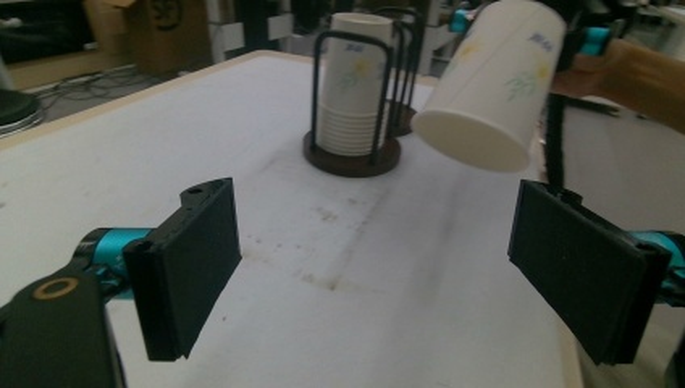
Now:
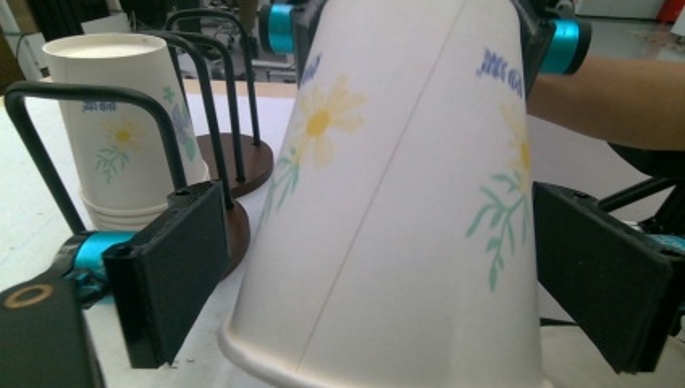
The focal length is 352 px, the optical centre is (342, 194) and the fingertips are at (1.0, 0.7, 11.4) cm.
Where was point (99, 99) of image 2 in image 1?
[359, 43]
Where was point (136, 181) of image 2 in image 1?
[357, 96]
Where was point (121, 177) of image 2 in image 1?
[350, 91]
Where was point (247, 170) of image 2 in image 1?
[401, 121]
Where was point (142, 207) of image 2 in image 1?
[357, 113]
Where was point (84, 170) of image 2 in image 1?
[329, 85]
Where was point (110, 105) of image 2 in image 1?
[360, 49]
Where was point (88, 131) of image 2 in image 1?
[342, 62]
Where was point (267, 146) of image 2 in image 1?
[413, 110]
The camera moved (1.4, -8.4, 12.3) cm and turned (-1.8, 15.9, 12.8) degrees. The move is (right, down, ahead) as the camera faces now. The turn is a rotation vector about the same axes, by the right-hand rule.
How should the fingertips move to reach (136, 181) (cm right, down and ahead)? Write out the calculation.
In image 1: (357, 96)
Lens distortion: small
Without the rotation = (357, 96) rotated by (1.8, -15.9, -12.8) degrees = (233, 91)
Disparity in x = 233 - 136 = 97 px
Pixels from centre = 233 - 342 = -109 px
Depth = (focal length * move right - pixels from centre * move ahead) / disparity = (352 * 1.4 - (-109) * 12.3) / 97 = (492.8 - (-1340.7)) / 97 = 1833.5 / 97 = 18.9 cm
Right of the camera = (x - centre x) * depth / focal length = (136 - 342) * 18.9 / 352 = -11.1 cm
Down from the camera = (y - centre y) * depth / focal length = (181 - 194) * 18.9 / 352 = -0.7 cm
Offset = (right, down, depth) - fingertips = (-11.1, -0.7, 18.9) - (1.0, 0.7, 11.4) = (-12.1, -1.4, 7.5) cm
Would the fingertips close on that exact spot? no
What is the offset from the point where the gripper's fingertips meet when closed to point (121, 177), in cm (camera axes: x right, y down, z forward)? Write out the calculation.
In image 1: (350, 91)
Lens distortion: small
Without the rotation = (350, 91) rotated by (1.8, -15.9, -12.8) degrees = (225, 86)
Disparity in x = 225 - 121 = 104 px
Pixels from centre = 225 - 342 = -117 px
Depth = (focal length * move right - pixels from centre * move ahead) / disparity = (352 * 1.4 - (-117) * 12.3) / 104 = (492.8 - (-1439.1)) / 104 = 1931.9 / 104 = 18.6 cm
Right of the camera = (x - centre x) * depth / focal length = (121 - 342) * 18.6 / 352 = -11.7 cm
Down from the camera = (y - centre y) * depth / focal length = (177 - 194) * 18.6 / 352 = -0.9 cm
Offset = (right, down, depth) - fingertips = (-11.7, -0.9, 18.6) - (1.0, 0.7, 11.4) = (-12.7, -1.6, 7.2) cm
Would the fingertips close on that exact spot? no
